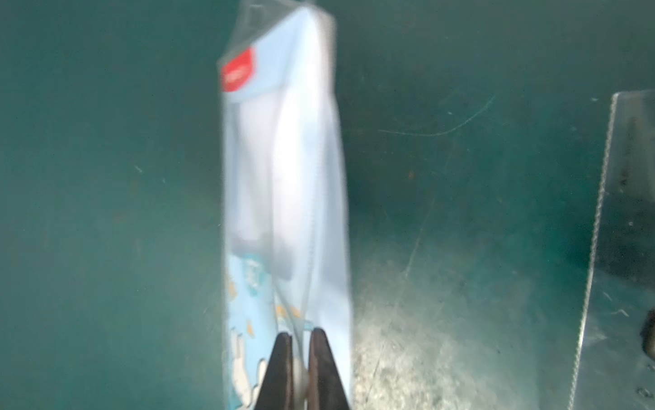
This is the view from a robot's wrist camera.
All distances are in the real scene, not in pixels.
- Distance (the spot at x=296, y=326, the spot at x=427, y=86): 126 millimeters
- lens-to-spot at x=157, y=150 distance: 171 millimeters
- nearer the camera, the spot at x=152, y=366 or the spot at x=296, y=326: The spot at x=296, y=326
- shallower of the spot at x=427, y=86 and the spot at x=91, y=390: The spot at x=427, y=86
